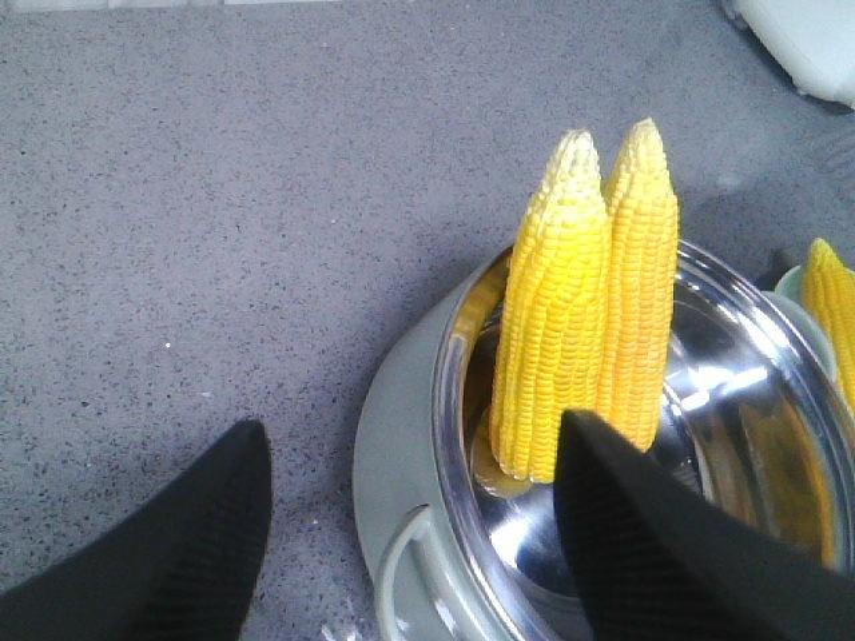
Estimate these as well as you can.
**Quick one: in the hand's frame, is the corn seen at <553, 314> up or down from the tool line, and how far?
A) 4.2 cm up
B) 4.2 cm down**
B) 4.2 cm down

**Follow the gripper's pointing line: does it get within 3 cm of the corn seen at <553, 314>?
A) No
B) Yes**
A) No

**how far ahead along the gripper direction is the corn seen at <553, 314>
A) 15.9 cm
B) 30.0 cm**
A) 15.9 cm

